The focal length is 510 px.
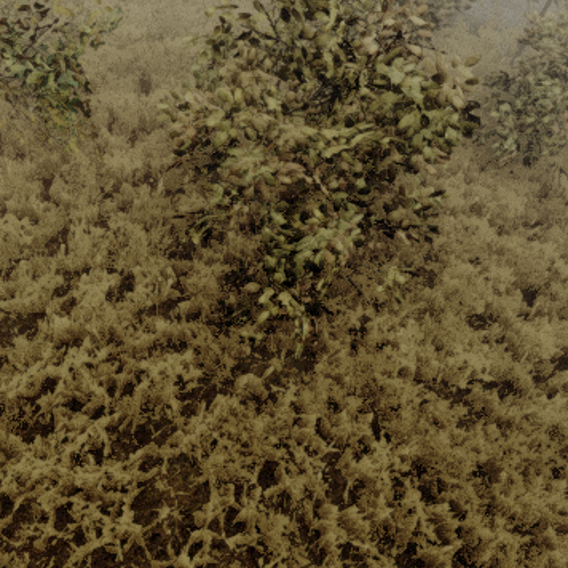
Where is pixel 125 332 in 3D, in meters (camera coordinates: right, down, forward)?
(-1.84, 0.54, 5.91)

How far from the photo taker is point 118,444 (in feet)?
17.1

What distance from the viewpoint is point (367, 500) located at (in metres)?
5.48

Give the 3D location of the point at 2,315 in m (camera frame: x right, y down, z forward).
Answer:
(-3.04, 0.31, 5.44)

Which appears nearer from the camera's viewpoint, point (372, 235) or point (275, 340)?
point (275, 340)

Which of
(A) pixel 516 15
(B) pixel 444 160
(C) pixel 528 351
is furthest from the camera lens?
(A) pixel 516 15

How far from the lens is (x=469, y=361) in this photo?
6.36 meters

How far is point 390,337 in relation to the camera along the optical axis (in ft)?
21.0

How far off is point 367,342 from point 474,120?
2851 mm

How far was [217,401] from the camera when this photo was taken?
5.41 meters

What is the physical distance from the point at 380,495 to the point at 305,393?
1.20 meters

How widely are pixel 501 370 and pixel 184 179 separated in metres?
4.70

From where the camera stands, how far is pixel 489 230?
311 inches

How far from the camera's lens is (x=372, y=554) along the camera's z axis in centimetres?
490

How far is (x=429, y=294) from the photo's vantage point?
7035mm

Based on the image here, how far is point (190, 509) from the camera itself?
504cm

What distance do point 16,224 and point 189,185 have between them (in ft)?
7.72

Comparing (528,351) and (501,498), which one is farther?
(528,351)

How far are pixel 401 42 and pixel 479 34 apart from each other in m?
9.68

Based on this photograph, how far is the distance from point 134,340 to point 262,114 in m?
2.80

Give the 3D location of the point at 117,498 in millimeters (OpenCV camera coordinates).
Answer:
(-1476, 1861, 4635)

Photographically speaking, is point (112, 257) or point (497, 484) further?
point (112, 257)

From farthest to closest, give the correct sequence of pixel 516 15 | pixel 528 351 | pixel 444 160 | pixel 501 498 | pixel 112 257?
pixel 516 15 > pixel 528 351 > pixel 112 257 > pixel 501 498 > pixel 444 160
